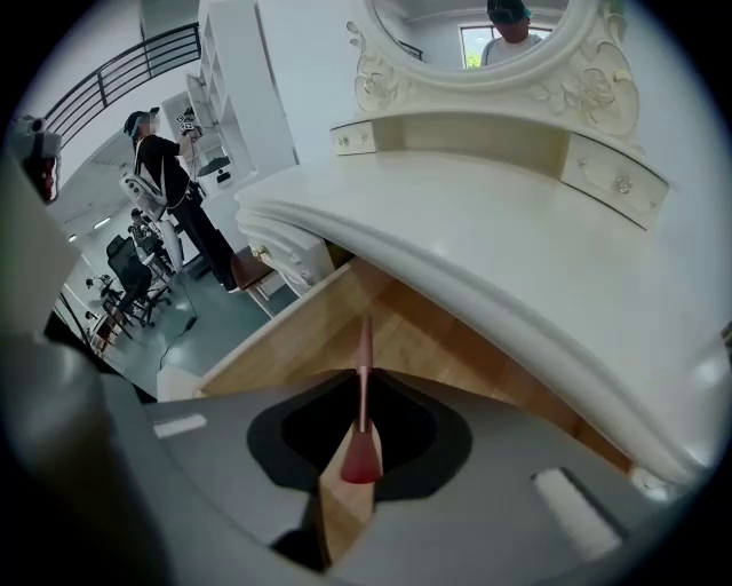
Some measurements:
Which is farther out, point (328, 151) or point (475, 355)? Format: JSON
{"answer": "point (328, 151)"}
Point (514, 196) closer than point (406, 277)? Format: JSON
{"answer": false}
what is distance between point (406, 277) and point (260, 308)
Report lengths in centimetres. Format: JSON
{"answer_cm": 135.9}
